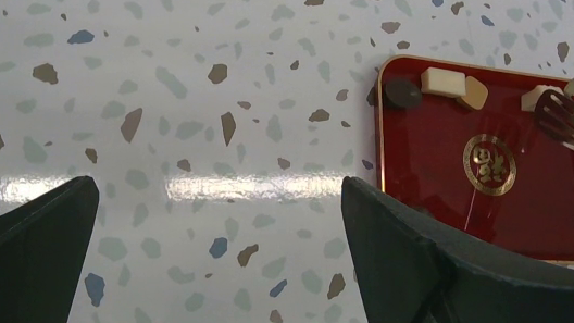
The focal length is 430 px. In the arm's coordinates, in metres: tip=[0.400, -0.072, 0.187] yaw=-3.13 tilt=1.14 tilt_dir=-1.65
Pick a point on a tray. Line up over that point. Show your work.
Tray: at (518, 203)
Spot straight below the gripper: (180, 215)
Offset right in the picture ≈ 0.297 m
Offset up in the picture ≈ 0.014 m
Picture right, in the arm's axes = (cos(yaw), sin(yaw)) = (cos(-3.13), sin(-3.13)) = (-1.000, -0.012)
Picture up, in the arm's axes = (-sin(yaw), cos(yaw)) = (0.012, -1.000)
Move = offset right * picture right + offset up * picture up = 0.297 * (-1.000, -0.012) + 0.014 * (0.012, -1.000) = (-0.297, -0.018) m
Target = tip + move = (0.400, -0.072) + (-0.297, -0.018) = (0.103, -0.090) m
Length of the move = sqrt((-0.297)^2 + (-0.018)^2) = 0.298 m
Already lined up (within 0.02 m)? 0.298 >= 0.02, so no
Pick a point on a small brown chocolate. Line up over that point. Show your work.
Small brown chocolate: at (401, 92)
Spot straight below the gripper: (180, 215)
Offset right in the picture ≈ 0.179 m
Offset up in the picture ≈ 0.103 m
Picture right, in the arm's axes = (cos(yaw), sin(yaw)) = (cos(-3.13), sin(-3.13)) = (-1.000, -0.012)
Picture up, in the arm's axes = (-sin(yaw), cos(yaw)) = (0.012, -1.000)
Move = offset right * picture right + offset up * picture up = 0.179 * (-1.000, -0.012) + 0.103 * (0.012, -1.000) = (-0.178, -0.105) m
Target = tip + move = (0.400, -0.072) + (-0.178, -0.105) = (0.222, -0.177) m
Length of the move = sqrt((-0.178)^2 + (-0.105)^2) = 0.207 m
Already lined up (within 0.02 m)? 0.207 >= 0.02, so no
